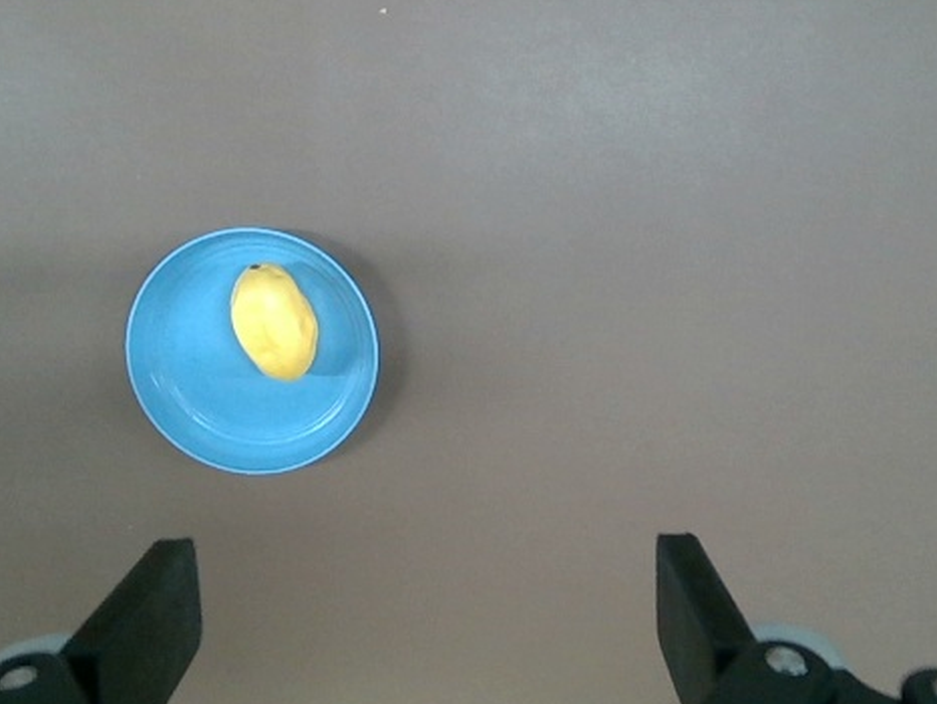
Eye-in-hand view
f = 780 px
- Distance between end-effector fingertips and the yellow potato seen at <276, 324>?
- about 0.415 meters
